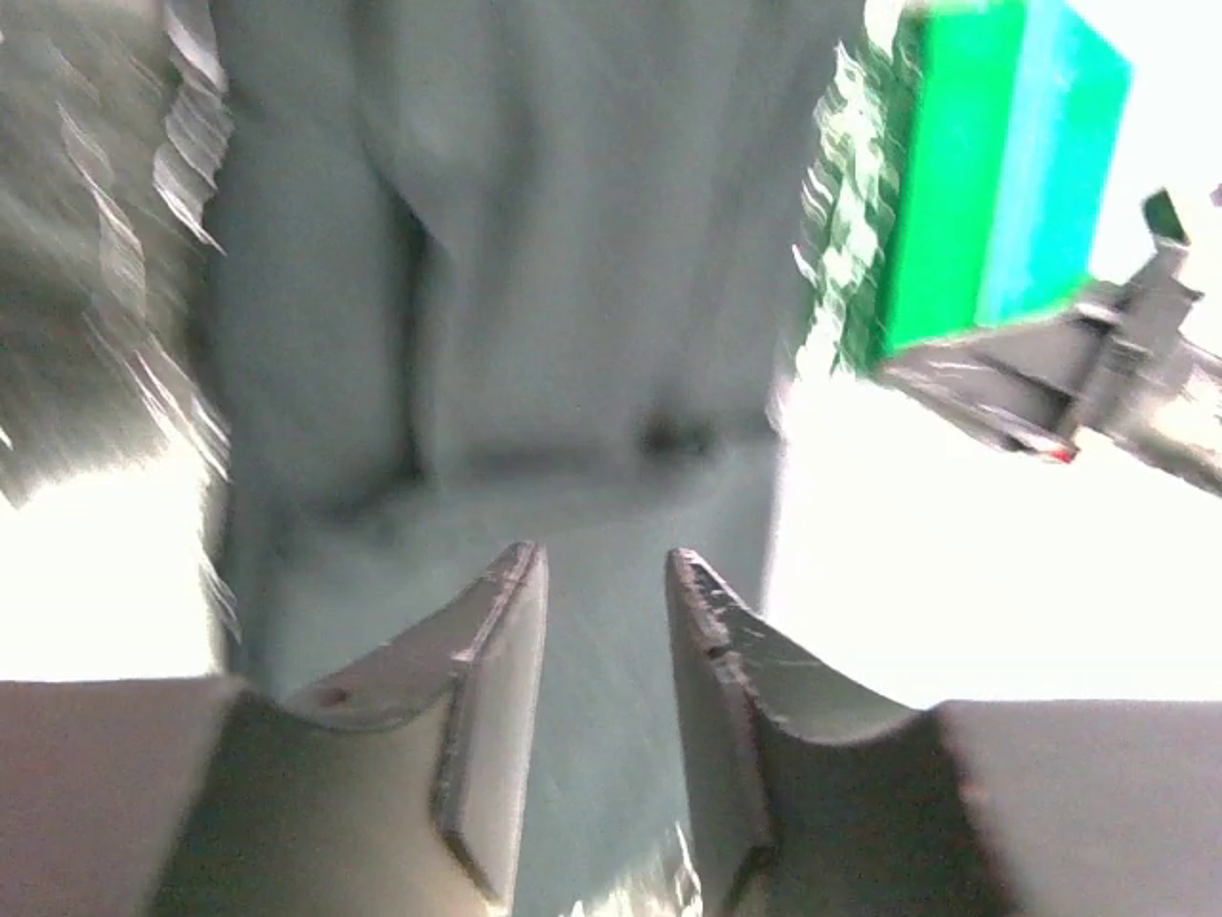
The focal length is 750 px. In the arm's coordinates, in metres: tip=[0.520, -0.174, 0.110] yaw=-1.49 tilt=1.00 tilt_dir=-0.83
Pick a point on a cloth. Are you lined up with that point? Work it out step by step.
Cloth: pixel (602, 554)
Going straight down, the gripper lands at: (342, 464)
Error right in the picture ≈ 0.114 m
Error up in the picture ≈ -0.067 m
Picture right, in the arm's axes = (cos(yaw), sin(yaw)) = (cos(-1.49), sin(-1.49)) = (0.081, -0.997)
Picture up, in the arm's axes = (-sin(yaw), cos(yaw)) = (0.997, 0.081)
Move = error right · picture right + error up · picture up = 0.114 · (0.081, -0.997) + (-0.067) · (0.997, 0.081) = (-0.058, -0.119) m
Goal = tip + move = (0.520, -0.174) + (-0.058, -0.119) = (0.462, -0.293) m
Distance to move = √((-0.058)² + (-0.119)²) = 0.132 m
Lined up (within 0.02 m)? 0.132 ≥ 0.02, so no
